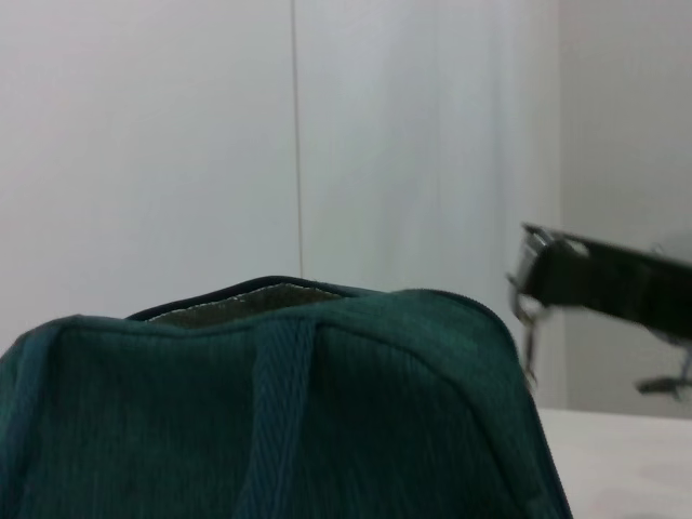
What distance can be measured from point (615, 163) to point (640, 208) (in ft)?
0.40

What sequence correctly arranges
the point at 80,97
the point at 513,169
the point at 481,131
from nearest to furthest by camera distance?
the point at 80,97
the point at 481,131
the point at 513,169

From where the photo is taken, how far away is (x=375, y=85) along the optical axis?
0.86 meters

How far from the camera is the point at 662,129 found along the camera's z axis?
1.54 meters

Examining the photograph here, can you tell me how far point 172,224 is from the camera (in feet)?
1.85

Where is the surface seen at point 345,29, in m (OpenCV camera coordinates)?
(0.008, -0.282, 0.801)

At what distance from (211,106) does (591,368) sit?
4.463ft

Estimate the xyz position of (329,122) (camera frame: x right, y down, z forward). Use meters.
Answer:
(-0.011, -0.164, 0.769)

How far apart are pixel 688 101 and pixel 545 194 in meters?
0.38

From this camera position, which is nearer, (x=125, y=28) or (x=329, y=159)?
(x=125, y=28)

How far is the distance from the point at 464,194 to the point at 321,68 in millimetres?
436

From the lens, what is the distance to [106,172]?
19.99 inches

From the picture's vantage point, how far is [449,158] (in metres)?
1.06

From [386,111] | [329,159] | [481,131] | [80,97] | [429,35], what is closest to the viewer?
[80,97]

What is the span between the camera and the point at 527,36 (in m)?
1.41

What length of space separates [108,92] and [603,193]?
1379 millimetres

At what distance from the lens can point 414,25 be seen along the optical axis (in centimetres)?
95.8

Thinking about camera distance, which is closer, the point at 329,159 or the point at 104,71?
the point at 104,71

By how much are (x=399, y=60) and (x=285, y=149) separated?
306 mm

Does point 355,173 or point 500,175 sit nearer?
point 355,173

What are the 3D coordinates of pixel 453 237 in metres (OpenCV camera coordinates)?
(0.186, -0.042, 1.069)

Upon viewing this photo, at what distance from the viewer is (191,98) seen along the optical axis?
0.58m

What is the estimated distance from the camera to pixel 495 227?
48.85 inches
